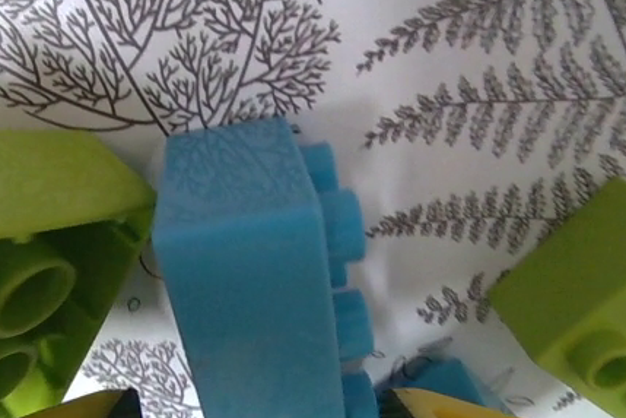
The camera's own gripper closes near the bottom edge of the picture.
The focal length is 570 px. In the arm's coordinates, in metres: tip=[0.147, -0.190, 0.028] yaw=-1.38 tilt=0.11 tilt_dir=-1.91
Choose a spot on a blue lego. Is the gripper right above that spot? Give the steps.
Blue lego: at (245, 323)
Spot straight below the gripper: (261, 415)
Offset right in the image ≈ -0.003 m
Offset up in the image ≈ 0.031 m
Image right, in the arm's axes = (cos(yaw), sin(yaw)) = (cos(-1.38), sin(-1.38)) = (0.190, -0.982)
Image up, in the arm's axes = (-sin(yaw), cos(yaw)) = (0.982, 0.190)
Move = offset right * image right + offset up * image up = -0.003 * (0.190, -0.982) + 0.031 * (0.982, 0.190) = (0.030, 0.009) m
Target = tip + move = (0.147, -0.190) + (0.030, 0.009) = (0.177, -0.181) m
Distance to move = sqrt(0.030^2 + 0.009^2) = 0.031 m
Lined up (within 0.02 m)? 0.031 >= 0.02, so no
